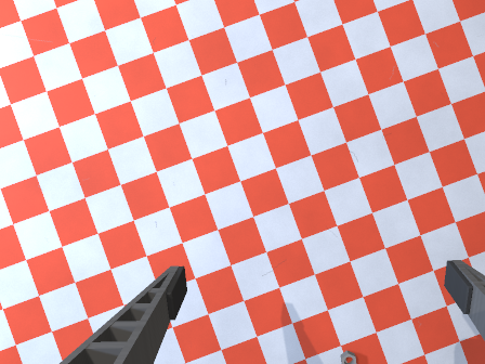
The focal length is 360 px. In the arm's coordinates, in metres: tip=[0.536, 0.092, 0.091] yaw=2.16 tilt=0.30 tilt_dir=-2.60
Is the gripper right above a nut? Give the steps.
Nut: at (351, 363)
Going straight down, the gripper lands at: (302, 232)
Offset right in the image ≈ 0.032 m
Offset up in the image ≈ -0.090 m
Image right, in the arm's axes = (cos(yaw), sin(yaw)) = (cos(2.16), sin(2.16)) = (-0.556, 0.831)
Image up, in the arm's axes = (-sin(yaw), cos(yaw)) = (-0.831, -0.556)
Move = offset right × image right + offset up × image up = 0.032 × (-0.556, 0.831) + (-0.090) × (-0.831, -0.556) = (0.057, 0.077) m
New position = tip + move = (0.536, 0.092) + (0.057, 0.077) = (0.593, 0.169) m
Length of the move = √(0.057² + 0.077²) = 0.096 m
Lined up (within 0.02 m)? 0.096 ≥ 0.02, so no
